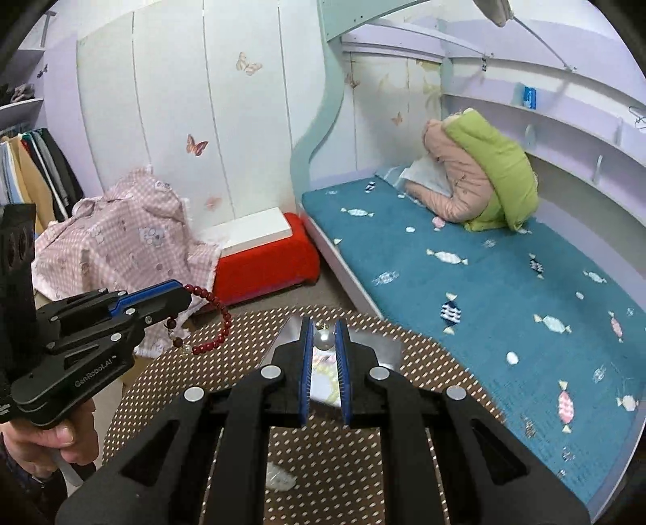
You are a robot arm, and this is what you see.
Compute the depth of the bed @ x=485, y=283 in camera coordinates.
about 75.6 centimeters

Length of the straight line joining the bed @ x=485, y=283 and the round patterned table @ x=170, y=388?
about 94.4 centimeters

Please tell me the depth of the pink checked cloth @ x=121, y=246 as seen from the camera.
about 66.6 centimeters

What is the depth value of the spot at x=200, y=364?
about 32.5 centimeters

